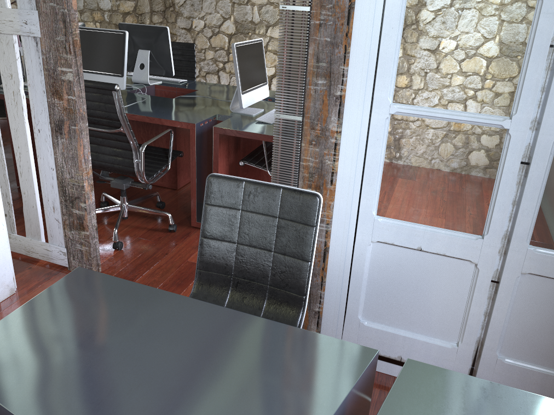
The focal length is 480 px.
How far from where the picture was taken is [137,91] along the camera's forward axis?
12.8 ft

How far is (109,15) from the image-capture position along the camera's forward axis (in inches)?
209

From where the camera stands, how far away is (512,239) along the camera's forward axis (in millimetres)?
1755

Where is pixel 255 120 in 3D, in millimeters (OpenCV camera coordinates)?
(-137, -571, 3129)

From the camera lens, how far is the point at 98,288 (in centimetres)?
150

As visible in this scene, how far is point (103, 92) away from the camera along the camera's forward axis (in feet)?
8.73

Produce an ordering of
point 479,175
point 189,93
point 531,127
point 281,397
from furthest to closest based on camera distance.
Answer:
point 189,93, point 479,175, point 531,127, point 281,397

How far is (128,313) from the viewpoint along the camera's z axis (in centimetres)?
140

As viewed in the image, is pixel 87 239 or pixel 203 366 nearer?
pixel 203 366

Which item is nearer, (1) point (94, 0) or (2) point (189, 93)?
(2) point (189, 93)

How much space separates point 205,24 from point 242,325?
4273mm

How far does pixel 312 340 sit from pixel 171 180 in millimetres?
2773

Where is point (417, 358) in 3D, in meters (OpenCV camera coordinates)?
(0.59, 0.64, 2.08)

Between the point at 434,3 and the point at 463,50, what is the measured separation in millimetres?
182

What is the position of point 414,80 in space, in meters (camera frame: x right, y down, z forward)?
(0.48, -0.44, 1.67)

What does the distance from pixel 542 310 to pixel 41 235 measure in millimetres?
2509

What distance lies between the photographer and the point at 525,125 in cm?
159

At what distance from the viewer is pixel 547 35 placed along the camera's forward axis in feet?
4.84

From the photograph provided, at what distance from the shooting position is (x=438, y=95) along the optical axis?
5.46 ft

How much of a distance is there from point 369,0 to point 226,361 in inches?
48.6

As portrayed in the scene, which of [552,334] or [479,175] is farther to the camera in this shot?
[552,334]

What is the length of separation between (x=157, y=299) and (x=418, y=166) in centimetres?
103

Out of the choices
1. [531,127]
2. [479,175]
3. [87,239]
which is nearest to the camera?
[531,127]
